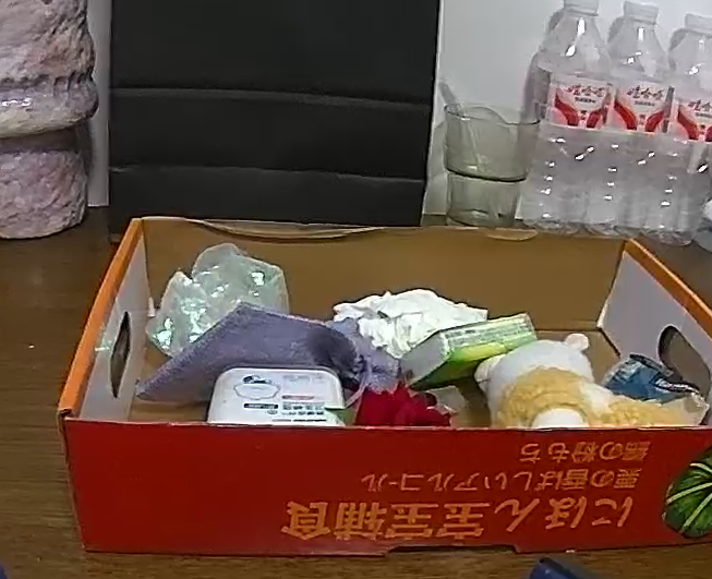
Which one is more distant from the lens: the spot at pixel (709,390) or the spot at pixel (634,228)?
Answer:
spot at pixel (634,228)
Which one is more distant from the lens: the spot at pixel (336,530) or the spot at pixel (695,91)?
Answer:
spot at pixel (695,91)
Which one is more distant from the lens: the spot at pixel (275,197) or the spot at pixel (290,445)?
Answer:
spot at pixel (275,197)
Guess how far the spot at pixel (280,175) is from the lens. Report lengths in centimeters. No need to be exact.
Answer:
64
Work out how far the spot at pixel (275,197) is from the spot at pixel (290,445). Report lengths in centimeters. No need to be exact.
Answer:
37
